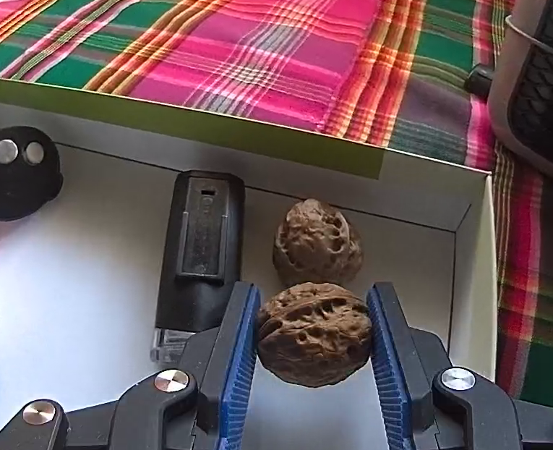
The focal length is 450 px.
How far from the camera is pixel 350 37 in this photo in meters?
0.25

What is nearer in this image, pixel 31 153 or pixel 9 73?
pixel 31 153

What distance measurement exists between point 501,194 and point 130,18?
245 millimetres

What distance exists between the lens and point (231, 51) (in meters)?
0.23

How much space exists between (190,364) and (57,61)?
22.1 centimetres

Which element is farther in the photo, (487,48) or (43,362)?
(487,48)

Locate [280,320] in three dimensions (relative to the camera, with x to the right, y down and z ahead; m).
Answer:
(0.001, 0.024, 0.109)

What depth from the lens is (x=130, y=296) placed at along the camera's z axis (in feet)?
0.49

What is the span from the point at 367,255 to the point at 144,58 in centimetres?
16.6

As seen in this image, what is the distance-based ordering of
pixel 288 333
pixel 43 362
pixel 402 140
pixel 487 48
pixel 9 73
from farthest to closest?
1. pixel 487 48
2. pixel 9 73
3. pixel 402 140
4. pixel 43 362
5. pixel 288 333

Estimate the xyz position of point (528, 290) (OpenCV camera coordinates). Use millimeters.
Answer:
(96, 27, 150)

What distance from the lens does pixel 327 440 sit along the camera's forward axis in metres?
0.12

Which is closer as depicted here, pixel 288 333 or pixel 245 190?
pixel 288 333

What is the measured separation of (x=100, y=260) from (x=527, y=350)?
15.8 centimetres

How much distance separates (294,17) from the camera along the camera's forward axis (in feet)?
0.84

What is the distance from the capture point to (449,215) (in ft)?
0.51

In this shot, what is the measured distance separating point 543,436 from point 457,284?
0.08 metres

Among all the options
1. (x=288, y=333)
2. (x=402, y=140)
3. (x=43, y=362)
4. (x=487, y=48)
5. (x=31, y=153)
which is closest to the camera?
(x=288, y=333)

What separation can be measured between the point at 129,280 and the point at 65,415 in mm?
81

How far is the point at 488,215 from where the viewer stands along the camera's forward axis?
0.13 metres

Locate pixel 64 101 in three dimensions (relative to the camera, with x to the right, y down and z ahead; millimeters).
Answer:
(-90, -49, 167)

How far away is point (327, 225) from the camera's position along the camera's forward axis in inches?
5.30

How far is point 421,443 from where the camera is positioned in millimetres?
69
